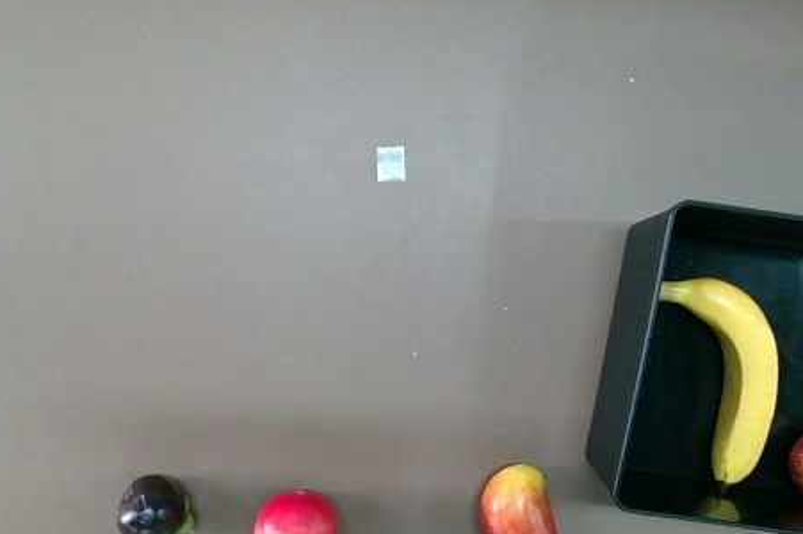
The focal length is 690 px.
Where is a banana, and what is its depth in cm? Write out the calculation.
Pixel: (723, 307)
Opposite edges: (705, 279), (760, 457)
Size in the image = √((760 - 705)² + (457 - 279)²) = 186 px
True size ≈ 16.3 cm
Depth = focal length · true size / size in the image = 690 · 16.3 / 186 = 60.5 cm
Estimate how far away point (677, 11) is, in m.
0.574
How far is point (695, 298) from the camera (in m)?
0.583
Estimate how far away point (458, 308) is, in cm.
61.6
